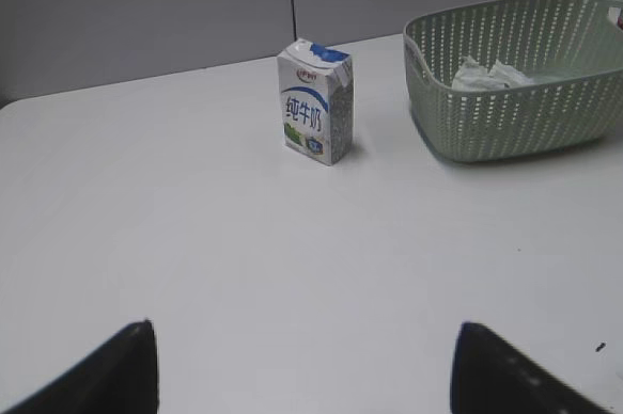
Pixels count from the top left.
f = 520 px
What lateral correction lines the TCP up with the milk carton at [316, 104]? Answer: The off-center distance of the milk carton from the gripper centerline is 1.9 centimetres to the right.
What's the forward offset of the milk carton from the fingertips along the tool axis? Answer: Along the tool axis, the milk carton sits beyond the tool tip by 39.0 centimetres.
